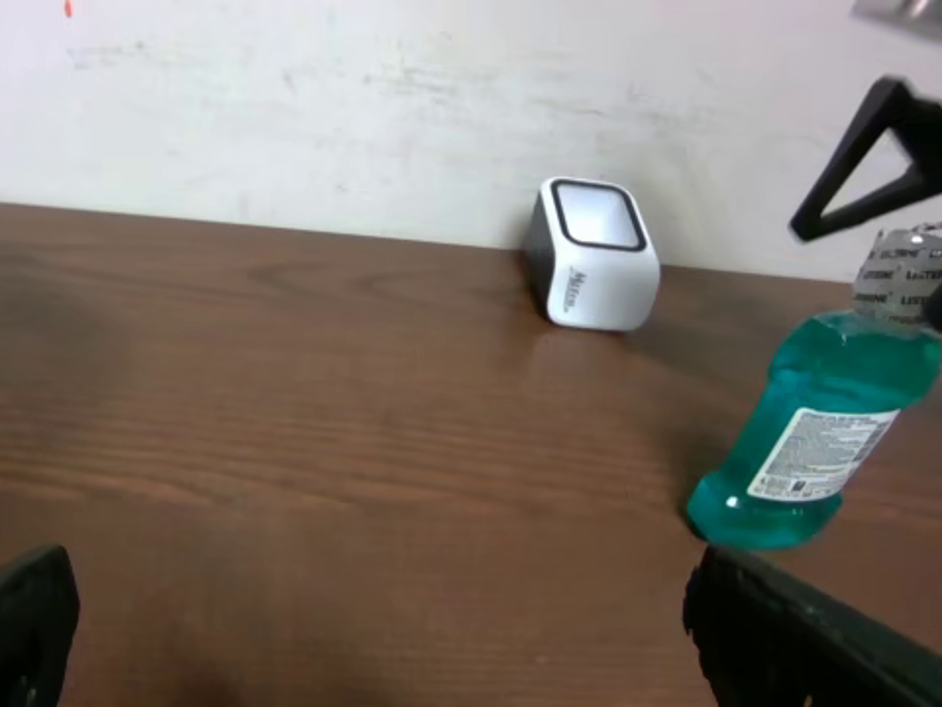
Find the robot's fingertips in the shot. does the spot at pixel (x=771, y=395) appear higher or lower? higher
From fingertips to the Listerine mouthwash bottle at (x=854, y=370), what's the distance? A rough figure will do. 0.27 meters
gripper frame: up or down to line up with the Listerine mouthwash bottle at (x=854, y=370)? down
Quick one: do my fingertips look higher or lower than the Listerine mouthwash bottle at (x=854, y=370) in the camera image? lower
